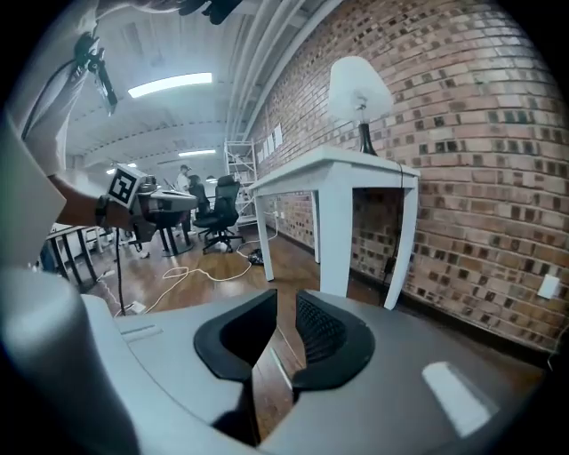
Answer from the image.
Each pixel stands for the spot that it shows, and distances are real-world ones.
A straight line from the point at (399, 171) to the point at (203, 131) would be 463.5 centimeters long.
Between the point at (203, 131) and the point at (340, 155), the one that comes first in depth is the point at (340, 155).
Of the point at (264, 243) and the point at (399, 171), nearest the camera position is the point at (399, 171).
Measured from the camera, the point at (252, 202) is 313.3 centimeters away.
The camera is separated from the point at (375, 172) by 28.8 centimeters.
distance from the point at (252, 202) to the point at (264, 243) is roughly 233.5 centimeters
